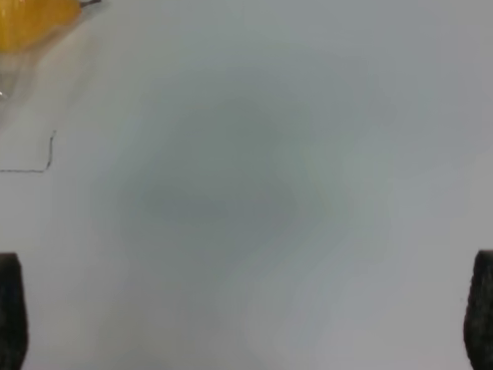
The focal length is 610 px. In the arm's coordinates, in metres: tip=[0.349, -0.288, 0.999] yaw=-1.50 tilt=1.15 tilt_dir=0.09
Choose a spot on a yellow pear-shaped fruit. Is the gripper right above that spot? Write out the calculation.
Yellow pear-shaped fruit: at (15, 4)
Where the gripper would land: below the image
Gap right in the image ≈ -0.171 m
Gap up in the image ≈ 0.368 m
Image right, in the arm's axes = (cos(yaw), sin(yaw)) = (cos(-1.50), sin(-1.50)) = (0.071, -0.997)
Image up, in the arm's axes = (-sin(yaw), cos(yaw)) = (0.997, 0.071)
Move = gap right × image right + gap up × image up = -0.171 × (0.071, -0.997) + 0.368 × (0.997, 0.071) = (0.355, 0.197) m
Target = tip + move = (0.349, -0.288) + (0.355, 0.197) = (0.704, -0.091) m
Length of the move = √(0.355² + 0.197²) = 0.406 m
Lined up (within 0.02 m)? 0.406 ≥ 0.02, so no
